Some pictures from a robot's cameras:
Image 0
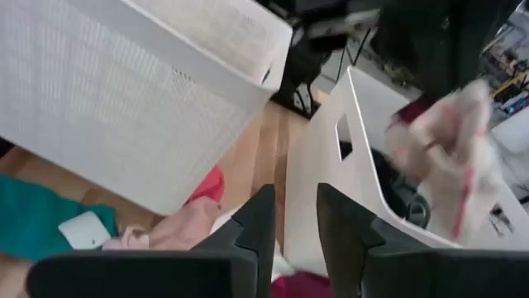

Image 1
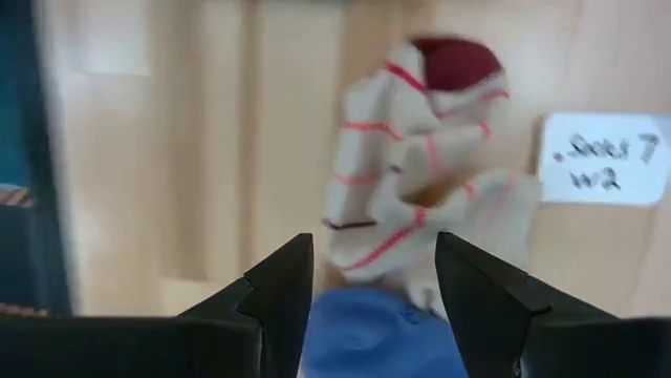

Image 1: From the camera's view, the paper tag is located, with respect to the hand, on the right.
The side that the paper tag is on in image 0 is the left.
